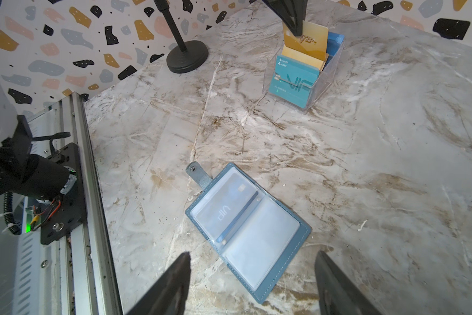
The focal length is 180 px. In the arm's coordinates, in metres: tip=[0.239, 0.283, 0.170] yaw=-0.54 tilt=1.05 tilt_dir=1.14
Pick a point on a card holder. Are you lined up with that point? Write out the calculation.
Card holder: pixel (258, 241)
Where the gripper would land if lowered vertically: (272, 273)
Error right in the image ≈ -0.016 m
Error up in the image ≈ 0.033 m
Image right, in the arm's axes = (cos(yaw), sin(yaw)) = (cos(-0.54), sin(-0.54)) = (0.858, -0.514)
Image up, in the arm's axes = (-sin(yaw), cos(yaw)) = (0.514, 0.858)
Move = error right × image right + error up × image up = -0.016 × (0.858, -0.514) + 0.033 × (0.514, 0.858) = (0.003, 0.037) m
New position = tip + move = (0.239, 0.283) + (0.003, 0.037) = (0.242, 0.320) m
Length of the move = √(0.003² + 0.037²) = 0.037 m
Lined up (within 0.02 m)? 0.037 ≥ 0.02, so no
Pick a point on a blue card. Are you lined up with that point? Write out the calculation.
Blue card: pixel (224, 205)
Where the gripper would land if lowered vertically: (272, 273)
Error right in the image ≈ -0.065 m
Error up in the image ≈ 0.081 m
Image right, in the arm's axes = (cos(yaw), sin(yaw)) = (cos(-0.54), sin(-0.54)) = (0.858, -0.514)
Image up, in the arm's axes = (-sin(yaw), cos(yaw)) = (0.514, 0.858)
Move = error right × image right + error up × image up = -0.065 × (0.858, -0.514) + 0.081 × (0.514, 0.858) = (-0.014, 0.103) m
New position = tip + move = (0.239, 0.283) + (-0.014, 0.103) = (0.225, 0.386) m
Length of the move = √((-0.014)² + 0.103²) = 0.104 m
Lined up (within 0.02 m)? 0.104 ≥ 0.02, so no
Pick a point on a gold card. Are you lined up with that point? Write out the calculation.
Gold card: pixel (310, 37)
Where the gripper would land if lowered vertically: (272, 273)
Error right in the image ≈ 0.088 m
Error up in the image ≈ 0.304 m
Image right, in the arm's axes = (cos(yaw), sin(yaw)) = (cos(-0.54), sin(-0.54)) = (0.858, -0.514)
Image up, in the arm's axes = (-sin(yaw), cos(yaw)) = (0.514, 0.858)
Move = error right × image right + error up × image up = 0.088 × (0.858, -0.514) + 0.304 × (0.514, 0.858) = (0.232, 0.216) m
New position = tip + move = (0.239, 0.283) + (0.232, 0.216) = (0.471, 0.499) m
Length of the move = √(0.232² + 0.216²) = 0.317 m
Lined up (within 0.02 m)? 0.317 ≥ 0.02, so no
